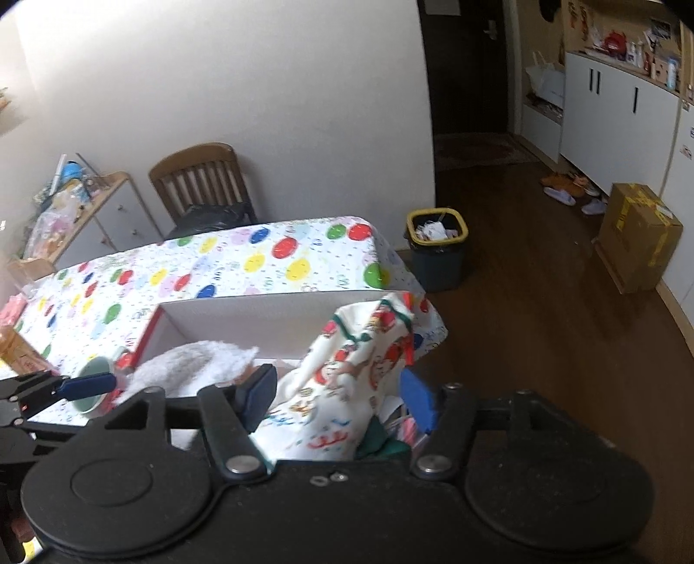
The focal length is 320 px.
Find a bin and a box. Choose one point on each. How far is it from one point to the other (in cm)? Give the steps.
Bin: at (437, 261), depth ~ 118.1 cm
Box: at (280, 324), depth ~ 31.0 cm
Offset across the image ~ 45.1 cm
Depth offset = 118.1 - 31.0 = 87.1 cm
Straight-line distance = sqrt(offset across the image**2 + depth offset**2) = sqrt(45.1**2 + 87.1**2) = 98.1 cm
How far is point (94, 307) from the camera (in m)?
0.52
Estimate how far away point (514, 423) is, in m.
0.07
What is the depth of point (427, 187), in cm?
120.4
